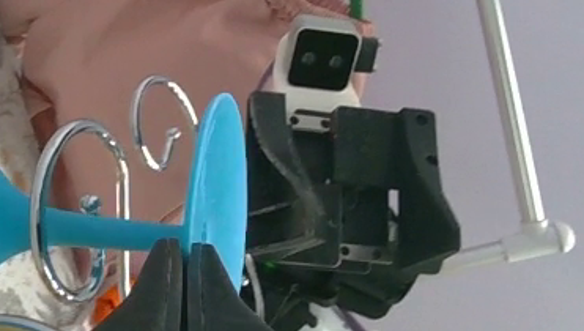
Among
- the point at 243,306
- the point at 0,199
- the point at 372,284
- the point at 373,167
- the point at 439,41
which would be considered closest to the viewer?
the point at 243,306

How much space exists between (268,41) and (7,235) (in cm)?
53.0

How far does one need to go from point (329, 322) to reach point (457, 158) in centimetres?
38.2

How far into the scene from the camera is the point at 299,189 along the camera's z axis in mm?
352

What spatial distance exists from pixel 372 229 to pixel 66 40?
452mm

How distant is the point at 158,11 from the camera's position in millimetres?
680

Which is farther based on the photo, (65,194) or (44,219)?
(65,194)

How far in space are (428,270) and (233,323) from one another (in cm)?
35.6

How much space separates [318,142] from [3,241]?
1.015 ft

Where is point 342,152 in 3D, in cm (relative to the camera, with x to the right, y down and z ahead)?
(3.0, -0.8, 43.2)

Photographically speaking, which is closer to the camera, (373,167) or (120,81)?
(373,167)

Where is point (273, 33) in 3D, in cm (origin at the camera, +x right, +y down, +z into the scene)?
(-2.0, -12.6, 65.4)

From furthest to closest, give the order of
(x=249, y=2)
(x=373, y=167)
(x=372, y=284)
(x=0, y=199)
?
(x=249, y=2) → (x=372, y=284) → (x=373, y=167) → (x=0, y=199)

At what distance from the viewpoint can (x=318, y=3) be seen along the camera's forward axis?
663 mm

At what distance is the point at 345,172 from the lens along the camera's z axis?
43.0cm

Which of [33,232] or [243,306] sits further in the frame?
[33,232]

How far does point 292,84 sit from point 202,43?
0.802 feet

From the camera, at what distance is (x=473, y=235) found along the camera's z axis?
862mm

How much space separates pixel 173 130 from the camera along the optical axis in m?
0.696

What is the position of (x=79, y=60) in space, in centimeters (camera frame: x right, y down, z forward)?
(-23.3, -11.5, 71.7)

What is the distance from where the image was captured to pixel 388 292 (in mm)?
494

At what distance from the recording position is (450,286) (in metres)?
0.912

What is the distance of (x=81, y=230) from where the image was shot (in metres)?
0.146
